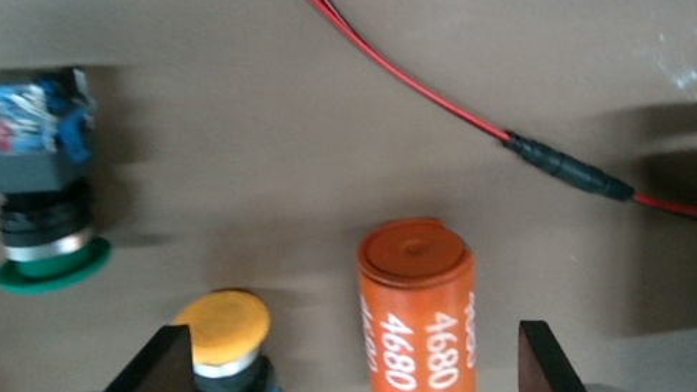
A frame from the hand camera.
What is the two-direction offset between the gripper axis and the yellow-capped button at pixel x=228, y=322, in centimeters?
The gripper should go 5.7 cm left and 2.3 cm down.
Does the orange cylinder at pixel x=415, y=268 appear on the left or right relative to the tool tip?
Right!
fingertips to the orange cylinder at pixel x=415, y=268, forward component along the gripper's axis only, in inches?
The orange cylinder at pixel x=415, y=268: 1.6 in.
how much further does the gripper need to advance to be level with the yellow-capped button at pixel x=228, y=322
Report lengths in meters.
Estimated 0.057 m.
